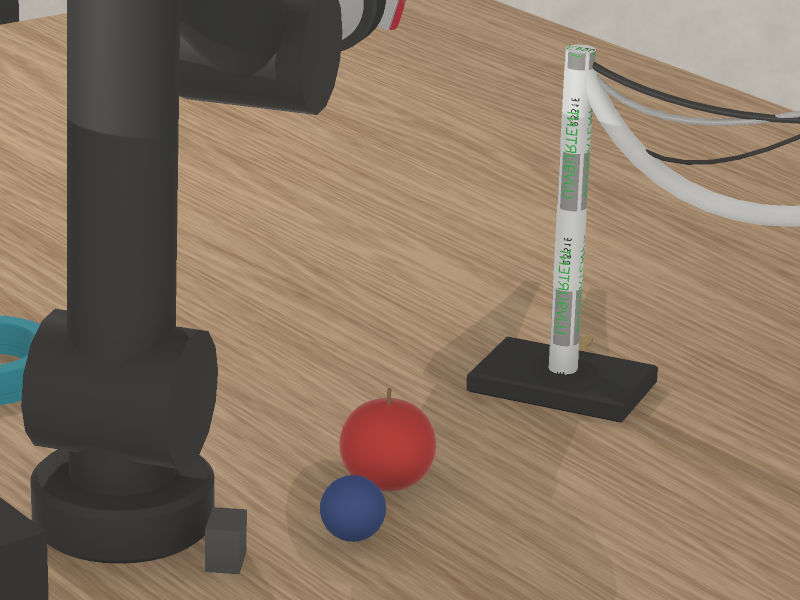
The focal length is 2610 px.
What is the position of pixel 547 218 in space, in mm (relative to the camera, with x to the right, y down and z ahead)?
(118, -65, 2090)

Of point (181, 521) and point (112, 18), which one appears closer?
point (112, 18)

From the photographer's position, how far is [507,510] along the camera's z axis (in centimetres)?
161.7

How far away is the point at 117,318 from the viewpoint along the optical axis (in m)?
1.505

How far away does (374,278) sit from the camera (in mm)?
1963

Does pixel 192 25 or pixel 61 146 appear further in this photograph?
pixel 61 146

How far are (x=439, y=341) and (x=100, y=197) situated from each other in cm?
43.3

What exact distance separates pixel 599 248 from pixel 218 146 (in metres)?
0.379

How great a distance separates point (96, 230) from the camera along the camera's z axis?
58.61 inches

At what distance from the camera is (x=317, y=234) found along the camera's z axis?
2045 millimetres

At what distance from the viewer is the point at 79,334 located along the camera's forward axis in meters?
1.517

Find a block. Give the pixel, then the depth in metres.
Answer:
(225,540), 1.525 metres

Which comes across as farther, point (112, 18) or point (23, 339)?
point (23, 339)

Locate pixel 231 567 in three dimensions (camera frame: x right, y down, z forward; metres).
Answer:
(-0.099, 0.157, 1.531)

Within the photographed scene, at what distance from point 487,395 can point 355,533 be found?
0.245 metres

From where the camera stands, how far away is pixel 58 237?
2024mm

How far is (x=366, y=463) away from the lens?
63.37 inches

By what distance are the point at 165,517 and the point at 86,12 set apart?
0.301 m
